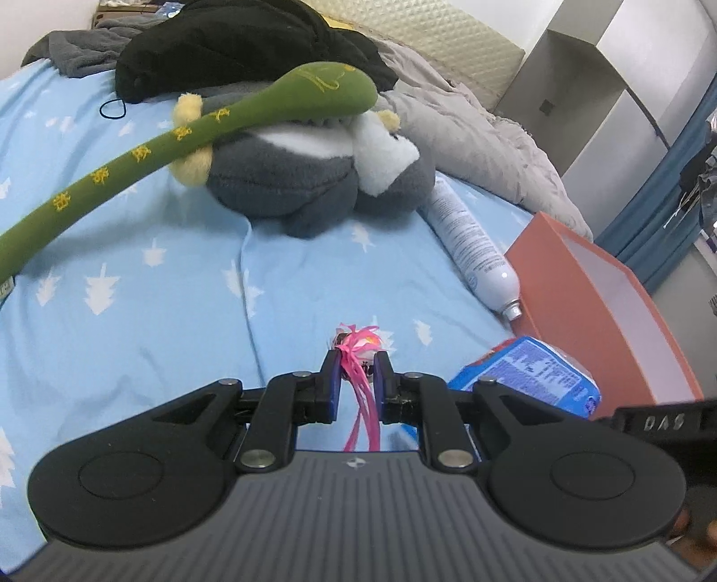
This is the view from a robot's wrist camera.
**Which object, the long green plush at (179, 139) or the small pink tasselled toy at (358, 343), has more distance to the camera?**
the long green plush

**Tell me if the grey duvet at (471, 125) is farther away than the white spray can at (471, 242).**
yep

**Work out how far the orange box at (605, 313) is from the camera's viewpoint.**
26.1 cm

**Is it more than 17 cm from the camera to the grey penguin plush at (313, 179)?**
yep

